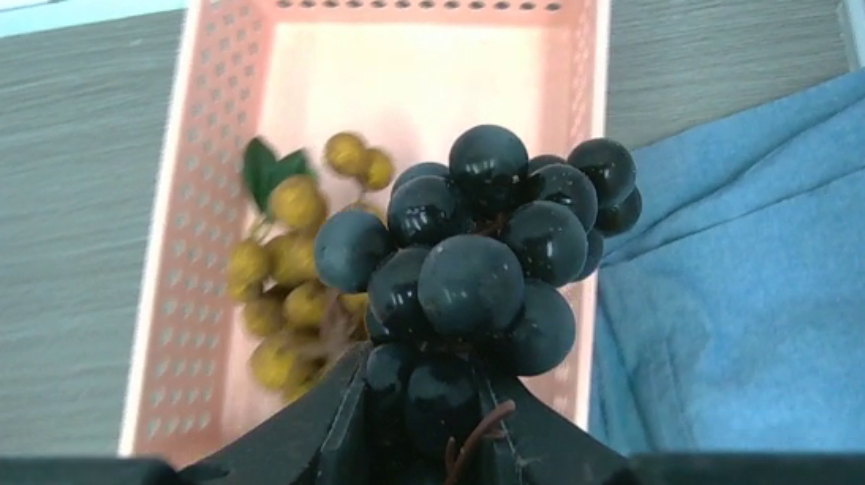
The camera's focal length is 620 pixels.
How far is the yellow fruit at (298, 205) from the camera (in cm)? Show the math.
Actual size ~ 2.3 cm
Edge pixels: (298, 176), (298, 228)
Size in the image = 228 - 176 = 52 px
Distance = focal length * actual size / size in the image = 620 * 2.3 / 52 = 27.4 cm
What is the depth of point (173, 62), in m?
0.40
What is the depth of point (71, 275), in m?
0.39
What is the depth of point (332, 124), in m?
0.38
